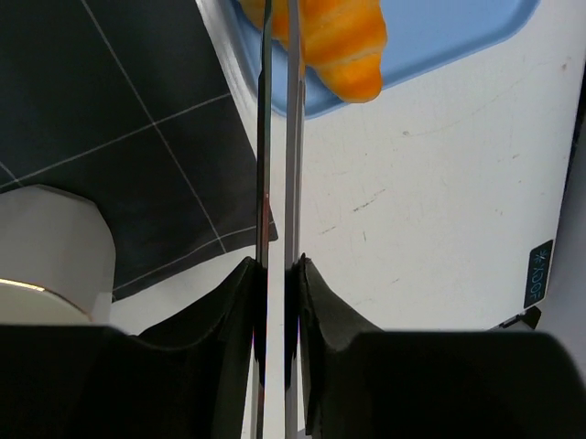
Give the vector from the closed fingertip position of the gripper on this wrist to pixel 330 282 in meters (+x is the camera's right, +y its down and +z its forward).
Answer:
(0.042, 0.038, 0.191)

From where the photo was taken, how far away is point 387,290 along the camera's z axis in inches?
14.67

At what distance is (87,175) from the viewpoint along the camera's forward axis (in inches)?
8.84

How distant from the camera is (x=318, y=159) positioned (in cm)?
27.2

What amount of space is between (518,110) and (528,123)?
0.071ft

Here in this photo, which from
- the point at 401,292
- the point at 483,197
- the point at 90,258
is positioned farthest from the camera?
the point at 401,292

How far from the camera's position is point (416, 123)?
0.285 metres

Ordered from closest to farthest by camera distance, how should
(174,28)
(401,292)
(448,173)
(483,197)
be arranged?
(174,28) < (448,173) < (483,197) < (401,292)

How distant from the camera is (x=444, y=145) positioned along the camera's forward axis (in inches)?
11.96

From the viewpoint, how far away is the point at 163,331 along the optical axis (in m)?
0.074

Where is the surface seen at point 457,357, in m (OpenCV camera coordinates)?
(0.015, 0.012, 0.033)

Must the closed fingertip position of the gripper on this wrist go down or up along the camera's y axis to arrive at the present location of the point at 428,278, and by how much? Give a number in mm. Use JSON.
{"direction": "down", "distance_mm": 41}

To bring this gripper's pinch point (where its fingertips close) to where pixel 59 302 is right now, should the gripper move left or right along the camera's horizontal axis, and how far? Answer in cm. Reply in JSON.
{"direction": "left", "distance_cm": 8.6}

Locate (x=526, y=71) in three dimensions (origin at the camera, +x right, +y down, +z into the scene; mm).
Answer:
(192, -127, 293)

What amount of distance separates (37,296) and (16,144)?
0.118m

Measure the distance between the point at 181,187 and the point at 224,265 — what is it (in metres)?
0.077

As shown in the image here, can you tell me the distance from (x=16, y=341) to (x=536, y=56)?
0.370m

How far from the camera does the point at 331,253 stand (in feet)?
1.062

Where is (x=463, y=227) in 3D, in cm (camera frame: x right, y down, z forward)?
(17.3, 0.2, 36.3)

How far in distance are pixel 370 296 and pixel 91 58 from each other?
1.004 ft

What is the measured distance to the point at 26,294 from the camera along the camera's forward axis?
0.135 m

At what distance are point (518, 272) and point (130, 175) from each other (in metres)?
0.441

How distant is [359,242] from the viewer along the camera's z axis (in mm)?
327

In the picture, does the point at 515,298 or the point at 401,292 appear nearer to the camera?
the point at 401,292

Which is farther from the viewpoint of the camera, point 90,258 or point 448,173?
point 448,173

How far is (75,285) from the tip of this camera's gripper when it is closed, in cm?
8.7

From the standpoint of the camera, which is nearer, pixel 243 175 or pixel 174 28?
pixel 174 28
